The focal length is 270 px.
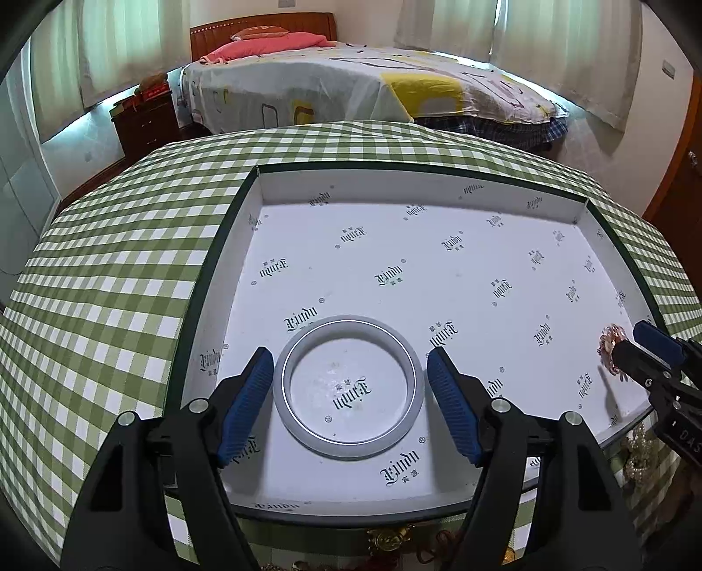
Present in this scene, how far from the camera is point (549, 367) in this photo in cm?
12.6

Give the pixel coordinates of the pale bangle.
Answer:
[349,387]

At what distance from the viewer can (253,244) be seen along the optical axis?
179 mm

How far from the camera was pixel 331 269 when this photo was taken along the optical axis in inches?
6.57

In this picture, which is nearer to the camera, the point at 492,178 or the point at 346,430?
the point at 346,430

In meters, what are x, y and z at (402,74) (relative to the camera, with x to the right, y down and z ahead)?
(0.090, -0.374, 0.371)

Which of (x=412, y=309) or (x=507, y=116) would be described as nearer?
(x=412, y=309)

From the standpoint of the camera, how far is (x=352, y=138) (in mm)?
301

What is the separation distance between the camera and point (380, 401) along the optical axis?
4.66 inches

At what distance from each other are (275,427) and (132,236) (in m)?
0.220

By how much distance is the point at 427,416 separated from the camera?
11.3 cm

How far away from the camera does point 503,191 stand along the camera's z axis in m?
0.202

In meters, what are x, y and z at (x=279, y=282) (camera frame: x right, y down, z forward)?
(-0.044, -0.001, 0.160)

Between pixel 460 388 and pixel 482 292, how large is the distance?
0.097 m

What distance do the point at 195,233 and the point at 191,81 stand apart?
5.695 ft

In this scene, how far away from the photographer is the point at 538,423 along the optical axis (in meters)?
0.062

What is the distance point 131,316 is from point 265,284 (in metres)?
0.103

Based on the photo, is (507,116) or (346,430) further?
(507,116)
